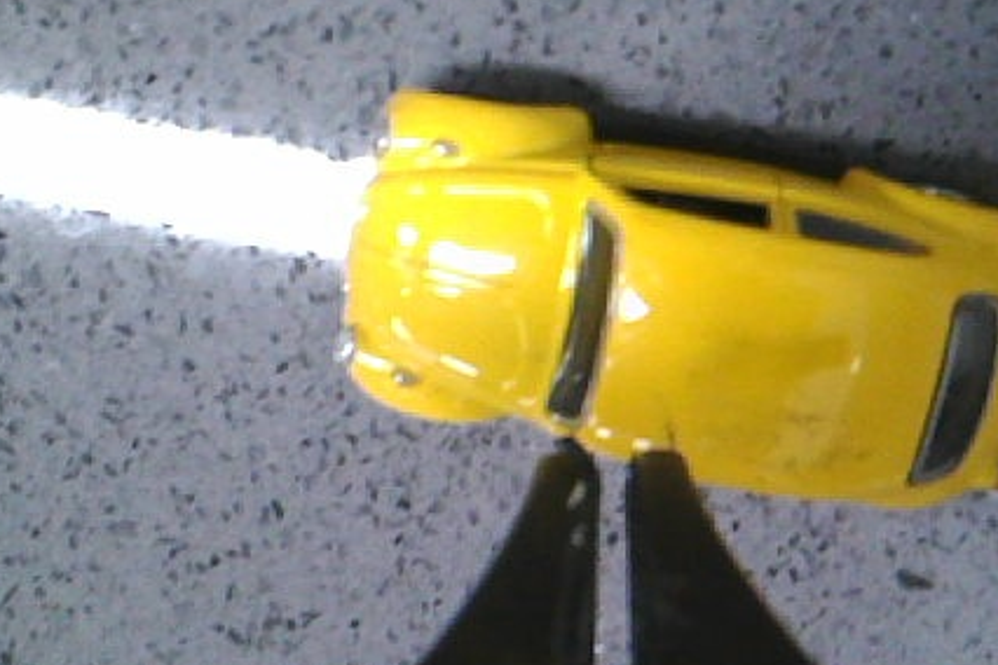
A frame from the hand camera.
**How far from the camera would you say the yellow beetle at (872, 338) is? Tell me briefly.**
Around 5.8 inches.

**Identify whether the yellow beetle is left or right of the gripper in the image. Tell me briefly.**
The yellow beetle? right.

